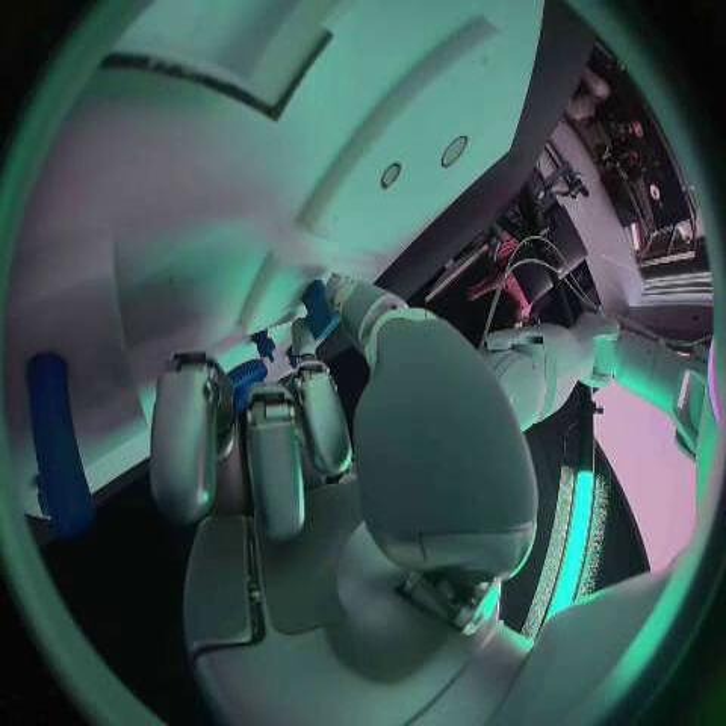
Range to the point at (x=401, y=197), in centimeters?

around 11.0 centimeters

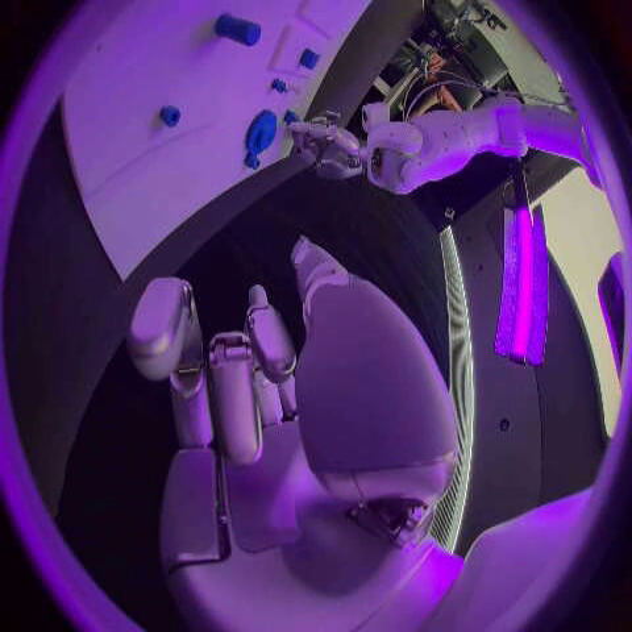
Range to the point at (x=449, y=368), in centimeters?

around 129.4 centimeters

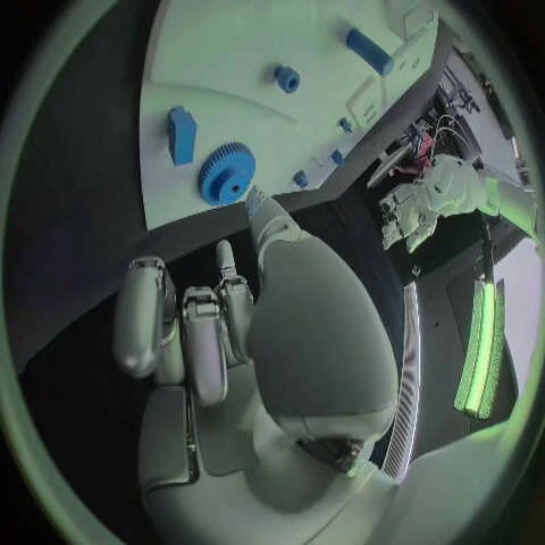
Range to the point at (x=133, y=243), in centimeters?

around 12.8 centimeters

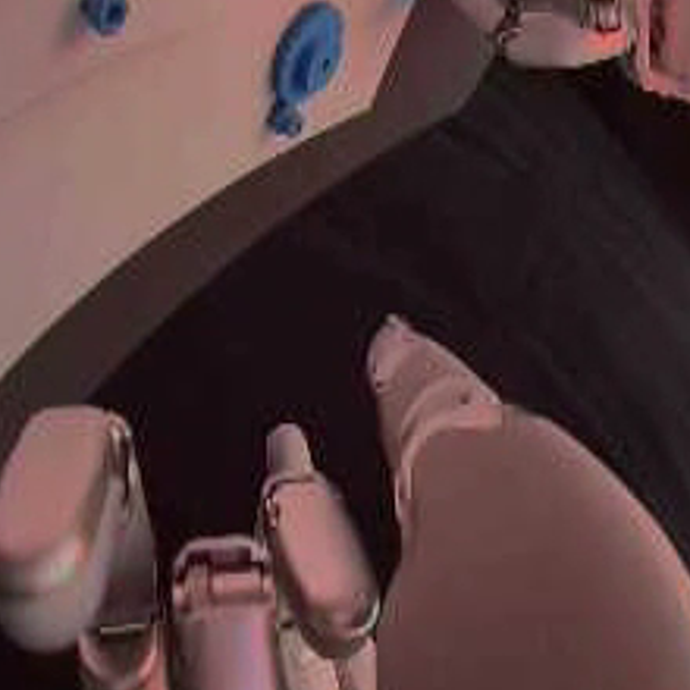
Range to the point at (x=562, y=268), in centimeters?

around 122.1 centimeters

